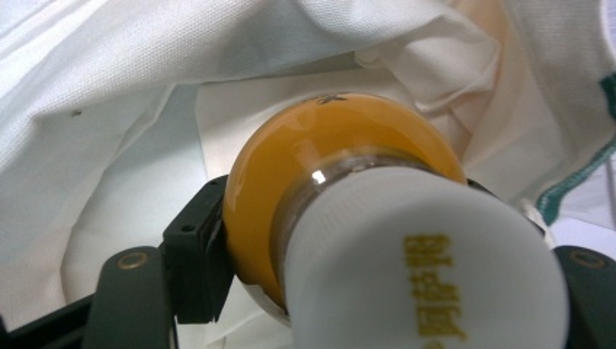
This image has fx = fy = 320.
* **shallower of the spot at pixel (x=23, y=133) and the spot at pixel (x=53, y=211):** spot at pixel (x=23, y=133)
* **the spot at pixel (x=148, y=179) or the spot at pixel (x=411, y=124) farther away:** spot at pixel (x=148, y=179)
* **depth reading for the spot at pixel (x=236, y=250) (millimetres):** 92
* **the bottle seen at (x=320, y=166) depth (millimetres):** 82
